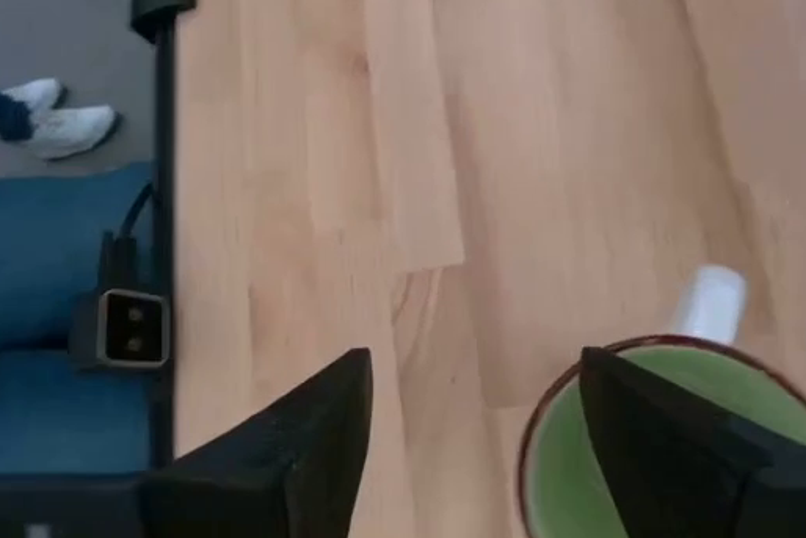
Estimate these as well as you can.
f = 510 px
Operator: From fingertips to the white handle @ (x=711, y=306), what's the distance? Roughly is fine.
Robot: About 18 centimeters.
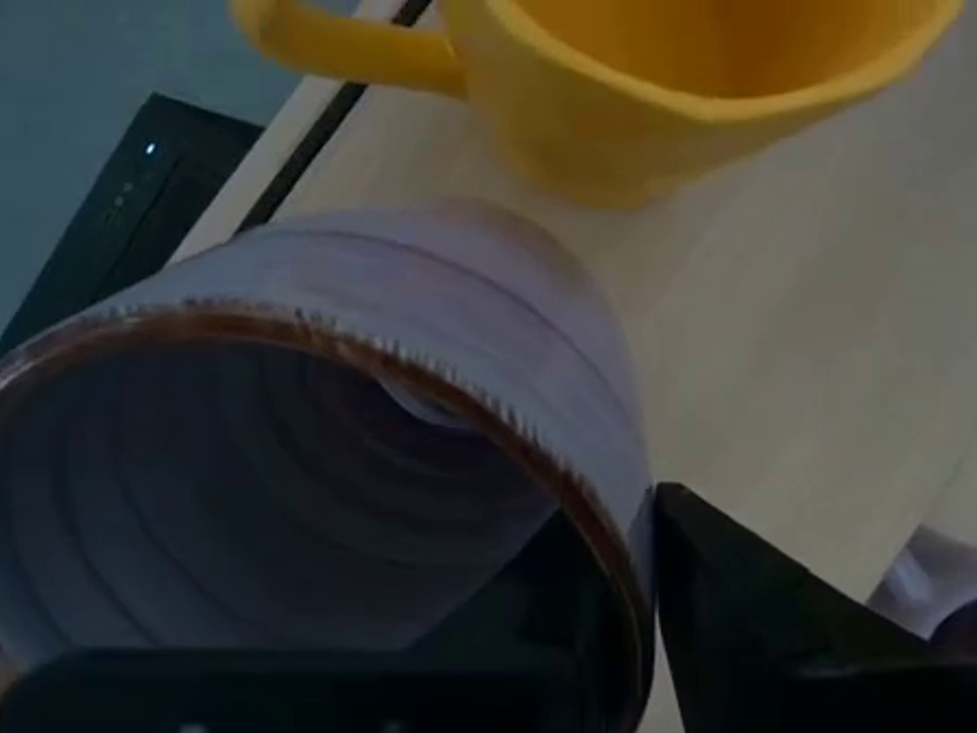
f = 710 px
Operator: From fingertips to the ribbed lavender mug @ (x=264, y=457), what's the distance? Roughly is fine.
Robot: About 7 centimeters.
